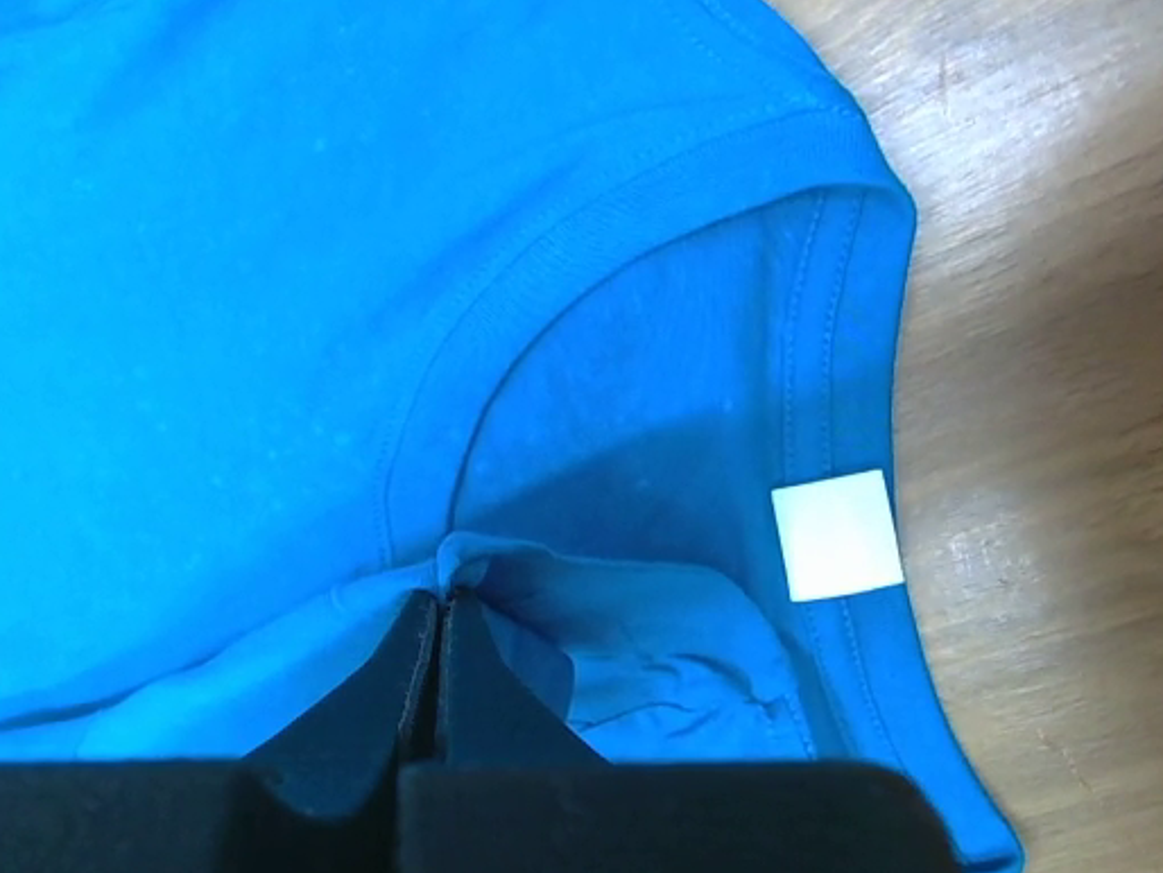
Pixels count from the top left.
If the white label were picked up and set down at the t-shirt located at 225,295, it would have traveled across the image to the left.
The t-shirt located at 225,295 is the target; the vertical direction the white label needs to travel in the image is up.
